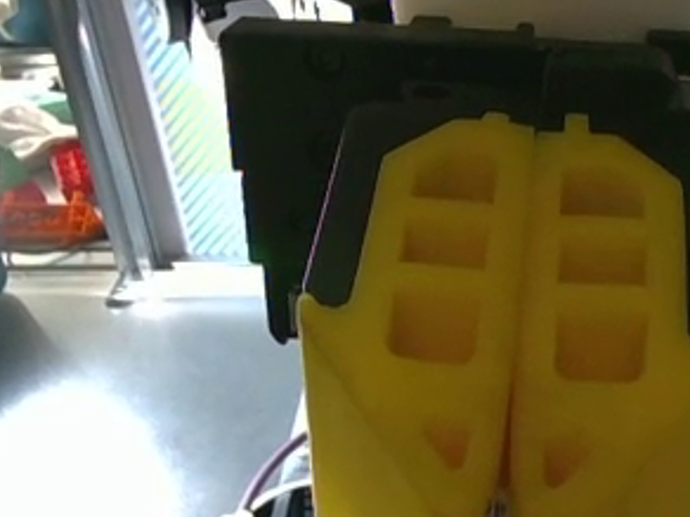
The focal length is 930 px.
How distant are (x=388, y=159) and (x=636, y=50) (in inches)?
1.76

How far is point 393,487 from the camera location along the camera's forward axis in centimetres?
9.6

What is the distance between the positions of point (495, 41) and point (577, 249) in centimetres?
4.7

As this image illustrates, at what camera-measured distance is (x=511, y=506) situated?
0.089 meters

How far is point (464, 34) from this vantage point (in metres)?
0.147

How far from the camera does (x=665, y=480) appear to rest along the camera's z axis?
93 millimetres

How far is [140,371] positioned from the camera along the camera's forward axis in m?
0.695

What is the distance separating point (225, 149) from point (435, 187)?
2.163ft

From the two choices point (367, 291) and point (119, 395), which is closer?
point (367, 291)

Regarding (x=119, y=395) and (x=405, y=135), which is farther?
(x=119, y=395)

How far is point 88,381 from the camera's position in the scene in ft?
2.274

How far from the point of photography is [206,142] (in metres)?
0.768

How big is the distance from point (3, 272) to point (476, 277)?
745mm

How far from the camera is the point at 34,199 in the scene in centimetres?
90.9

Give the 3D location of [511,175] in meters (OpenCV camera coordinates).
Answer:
(0.021, -0.010, 0.117)

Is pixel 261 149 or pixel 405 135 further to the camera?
pixel 261 149

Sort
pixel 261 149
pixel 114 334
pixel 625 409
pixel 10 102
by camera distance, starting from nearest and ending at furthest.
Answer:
pixel 625 409
pixel 261 149
pixel 114 334
pixel 10 102

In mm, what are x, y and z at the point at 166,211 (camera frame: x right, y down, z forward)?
(-145, -38, 806)

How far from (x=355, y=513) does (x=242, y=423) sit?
0.540 meters

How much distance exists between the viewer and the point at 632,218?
0.115m

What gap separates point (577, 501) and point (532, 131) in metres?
0.053

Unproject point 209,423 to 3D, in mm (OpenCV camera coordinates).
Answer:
(-90, 112, 638)

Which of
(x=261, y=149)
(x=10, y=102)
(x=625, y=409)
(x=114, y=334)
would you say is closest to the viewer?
(x=625, y=409)
